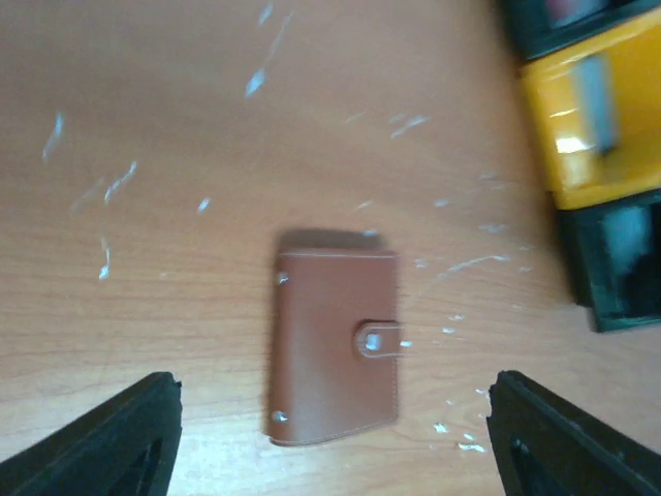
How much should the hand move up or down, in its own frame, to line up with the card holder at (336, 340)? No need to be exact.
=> Down: 3 inches.
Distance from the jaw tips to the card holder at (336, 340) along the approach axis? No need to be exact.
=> 5 inches.
